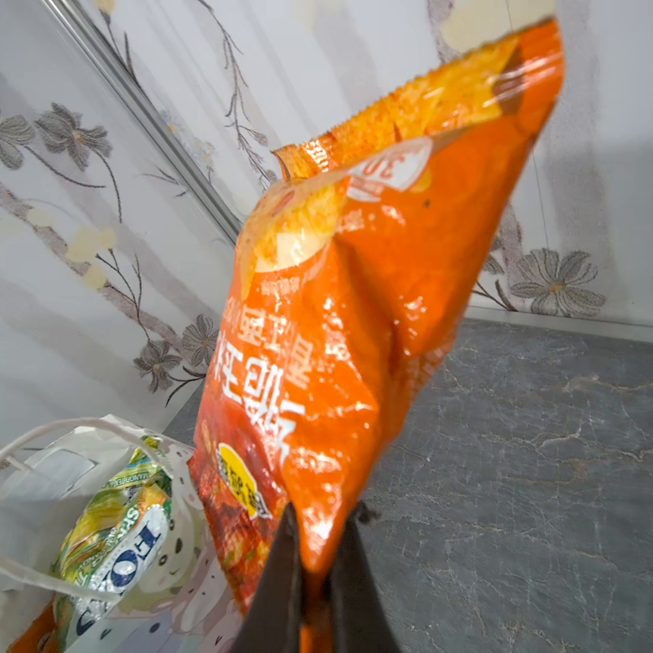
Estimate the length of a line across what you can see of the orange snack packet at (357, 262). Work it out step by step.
Actual size ≈ 14.6 cm
Edge pixels: (225, 573), (440, 67)
Size in pixels = √((440 - 225)² + (573 - 67)²) = 550 px
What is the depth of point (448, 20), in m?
0.329
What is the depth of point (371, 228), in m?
0.073
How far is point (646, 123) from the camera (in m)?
0.298
